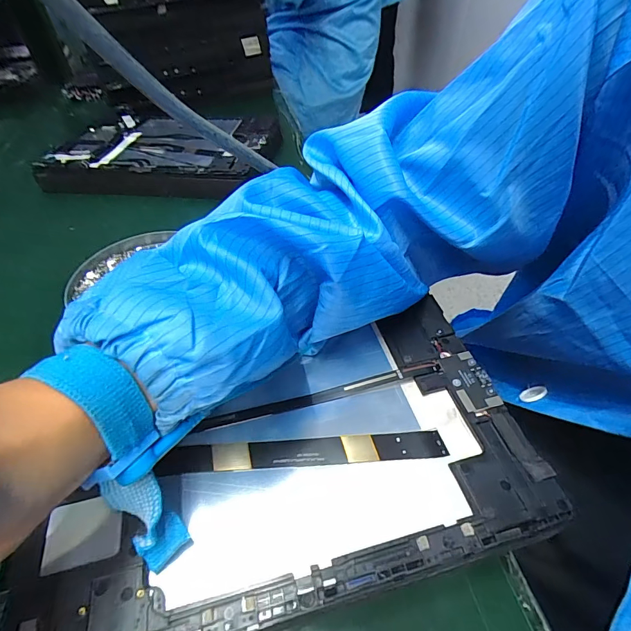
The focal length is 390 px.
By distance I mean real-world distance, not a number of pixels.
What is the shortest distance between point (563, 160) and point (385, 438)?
0.167 metres

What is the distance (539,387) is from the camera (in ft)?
1.003

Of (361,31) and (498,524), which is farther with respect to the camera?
(361,31)

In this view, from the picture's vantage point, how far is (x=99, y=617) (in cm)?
14.9

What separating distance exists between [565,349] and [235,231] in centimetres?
20.8

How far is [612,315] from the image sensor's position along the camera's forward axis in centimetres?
20.3

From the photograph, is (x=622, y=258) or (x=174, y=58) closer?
(x=622, y=258)

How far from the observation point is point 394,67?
6.190ft

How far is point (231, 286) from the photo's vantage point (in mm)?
174

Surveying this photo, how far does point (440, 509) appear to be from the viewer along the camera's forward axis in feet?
0.572

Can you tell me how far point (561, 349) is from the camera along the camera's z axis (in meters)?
0.242

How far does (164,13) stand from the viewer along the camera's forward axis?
1.669 ft

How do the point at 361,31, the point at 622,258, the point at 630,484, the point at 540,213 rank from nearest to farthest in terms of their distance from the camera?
the point at 622,258 → the point at 540,213 → the point at 630,484 → the point at 361,31

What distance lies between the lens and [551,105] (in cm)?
18.5

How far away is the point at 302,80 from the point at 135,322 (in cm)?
107.9

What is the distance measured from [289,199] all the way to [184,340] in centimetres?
10.2

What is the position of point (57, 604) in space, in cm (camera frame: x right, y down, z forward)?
(-10.1, 11.3, 15.2)

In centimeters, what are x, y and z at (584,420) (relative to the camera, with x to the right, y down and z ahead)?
(17.3, 6.8, 25.1)

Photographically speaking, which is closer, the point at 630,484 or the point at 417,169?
the point at 417,169

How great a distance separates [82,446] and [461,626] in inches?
6.62

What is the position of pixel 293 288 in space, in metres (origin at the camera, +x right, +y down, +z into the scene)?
(-0.012, -0.014, 0.202)

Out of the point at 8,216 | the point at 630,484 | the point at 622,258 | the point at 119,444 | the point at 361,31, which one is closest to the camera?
the point at 119,444

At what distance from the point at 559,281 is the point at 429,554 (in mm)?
170
